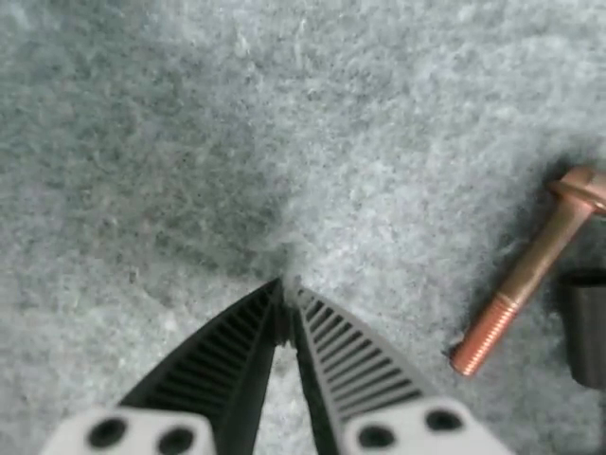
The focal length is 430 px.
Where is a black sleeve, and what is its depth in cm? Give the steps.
Position in the image: (589, 327)
Endpoints: (583, 270), (583, 384)
Size in pixels = 384 - 270 = 114 px
Real size: about 3.6 cm
Depth = focal length * real size / size in pixels = 430 * 3.6 / 114 = 13.6 cm
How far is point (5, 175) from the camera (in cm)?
13.7
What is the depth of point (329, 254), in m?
0.139
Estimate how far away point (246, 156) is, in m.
0.135
